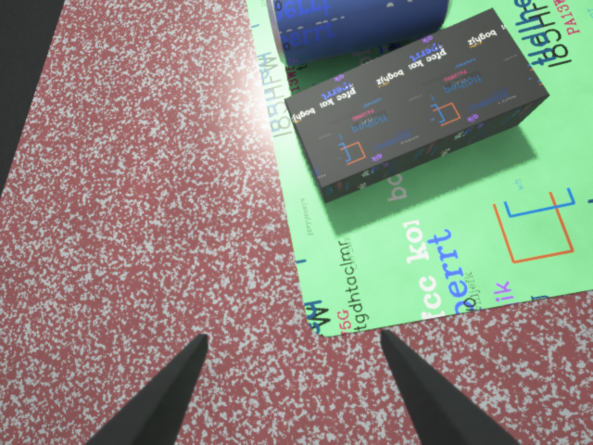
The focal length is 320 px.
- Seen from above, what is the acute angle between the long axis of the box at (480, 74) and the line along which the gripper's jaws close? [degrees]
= 19
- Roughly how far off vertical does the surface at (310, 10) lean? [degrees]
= 46
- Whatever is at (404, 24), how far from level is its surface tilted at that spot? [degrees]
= 84
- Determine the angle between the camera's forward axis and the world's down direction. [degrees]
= 14
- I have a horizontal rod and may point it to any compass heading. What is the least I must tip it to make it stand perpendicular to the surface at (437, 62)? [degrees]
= 90
